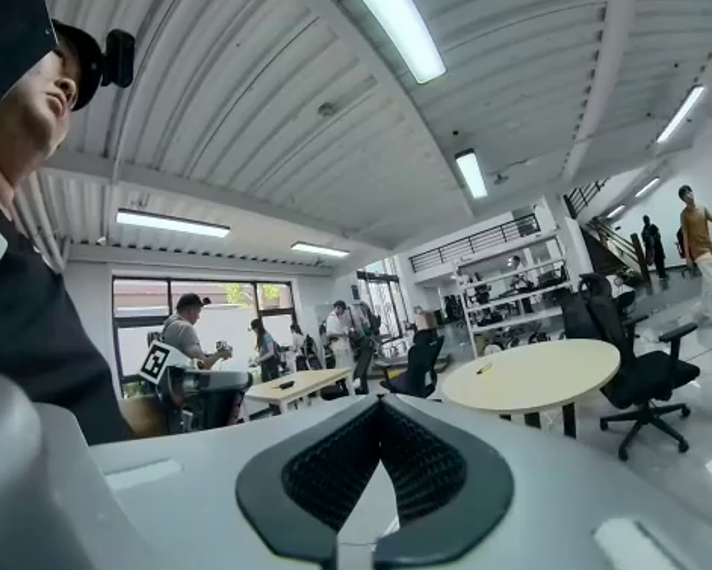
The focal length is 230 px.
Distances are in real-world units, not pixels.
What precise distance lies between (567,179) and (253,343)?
263.62 inches

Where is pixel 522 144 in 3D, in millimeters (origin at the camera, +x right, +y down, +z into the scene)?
(2082, -1822, 2183)

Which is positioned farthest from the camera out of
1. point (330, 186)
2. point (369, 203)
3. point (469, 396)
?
point (369, 203)

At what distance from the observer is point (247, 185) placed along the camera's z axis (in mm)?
2304

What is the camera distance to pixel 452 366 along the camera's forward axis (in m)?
3.962

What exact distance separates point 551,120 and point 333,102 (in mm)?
2464

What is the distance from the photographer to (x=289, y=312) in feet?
16.922

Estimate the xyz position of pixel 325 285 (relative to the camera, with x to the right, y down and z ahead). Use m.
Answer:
(-0.754, 0.000, 5.673)

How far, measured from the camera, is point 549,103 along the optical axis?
1483mm

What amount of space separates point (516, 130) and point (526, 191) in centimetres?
197.0

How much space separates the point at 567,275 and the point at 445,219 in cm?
261.6

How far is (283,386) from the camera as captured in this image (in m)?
2.204

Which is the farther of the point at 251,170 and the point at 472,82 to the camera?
the point at 251,170

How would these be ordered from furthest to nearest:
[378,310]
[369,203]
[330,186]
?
[378,310] > [369,203] > [330,186]

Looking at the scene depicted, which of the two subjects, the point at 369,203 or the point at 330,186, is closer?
the point at 330,186

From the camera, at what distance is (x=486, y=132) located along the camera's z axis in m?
1.991

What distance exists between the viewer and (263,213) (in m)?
2.638

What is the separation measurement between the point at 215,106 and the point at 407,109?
1.444 metres

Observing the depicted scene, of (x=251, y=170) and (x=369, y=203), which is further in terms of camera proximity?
(x=369, y=203)

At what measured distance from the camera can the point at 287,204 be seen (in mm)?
2881

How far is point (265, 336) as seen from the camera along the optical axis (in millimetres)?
3616

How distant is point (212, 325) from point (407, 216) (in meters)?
4.089

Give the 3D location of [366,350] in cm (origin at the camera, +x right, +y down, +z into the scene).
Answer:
(13.4, 87.7, 300.6)
